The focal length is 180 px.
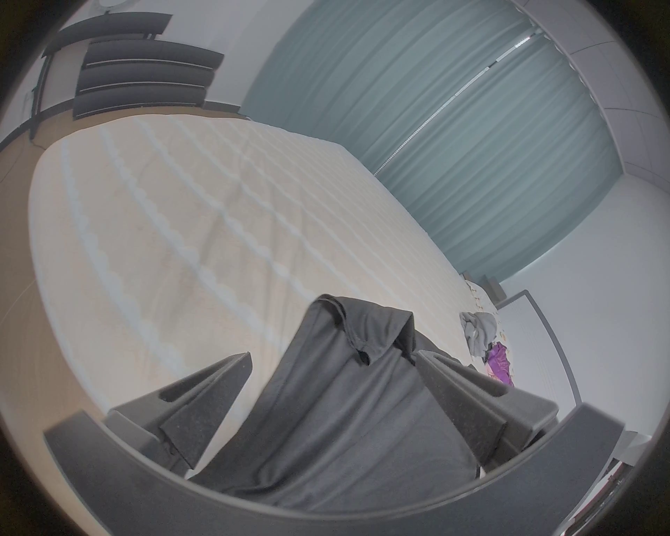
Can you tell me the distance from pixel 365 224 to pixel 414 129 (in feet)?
4.21

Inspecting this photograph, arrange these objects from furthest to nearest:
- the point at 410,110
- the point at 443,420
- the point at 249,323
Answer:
the point at 410,110 > the point at 443,420 > the point at 249,323

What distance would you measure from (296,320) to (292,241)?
0.12 metres

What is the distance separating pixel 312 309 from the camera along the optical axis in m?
0.22

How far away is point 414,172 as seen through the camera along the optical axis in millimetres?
1318

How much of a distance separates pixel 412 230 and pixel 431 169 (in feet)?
2.58

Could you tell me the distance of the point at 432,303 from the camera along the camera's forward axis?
514 mm

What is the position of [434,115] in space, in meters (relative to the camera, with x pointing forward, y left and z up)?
(1.020, -0.776, 1.176)

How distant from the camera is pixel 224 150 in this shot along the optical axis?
281 mm

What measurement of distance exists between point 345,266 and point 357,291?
0.05 metres

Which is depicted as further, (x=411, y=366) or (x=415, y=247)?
(x=415, y=247)

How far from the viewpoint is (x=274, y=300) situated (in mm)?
196

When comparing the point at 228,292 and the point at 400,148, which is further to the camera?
the point at 400,148

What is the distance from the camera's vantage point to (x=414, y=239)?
0.81 meters

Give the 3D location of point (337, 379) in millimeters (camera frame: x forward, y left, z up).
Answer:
(180, -3, -123)

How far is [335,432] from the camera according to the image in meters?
0.14

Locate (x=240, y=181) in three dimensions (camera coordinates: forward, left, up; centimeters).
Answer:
(26.5, 15.6, 14.5)

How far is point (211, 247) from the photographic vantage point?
176 mm

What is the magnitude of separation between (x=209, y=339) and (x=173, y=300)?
0.05 meters

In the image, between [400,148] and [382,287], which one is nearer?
[382,287]

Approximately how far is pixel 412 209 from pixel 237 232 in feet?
5.19

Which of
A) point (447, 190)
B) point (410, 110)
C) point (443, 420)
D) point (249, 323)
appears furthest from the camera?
point (447, 190)

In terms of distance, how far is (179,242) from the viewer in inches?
6.02
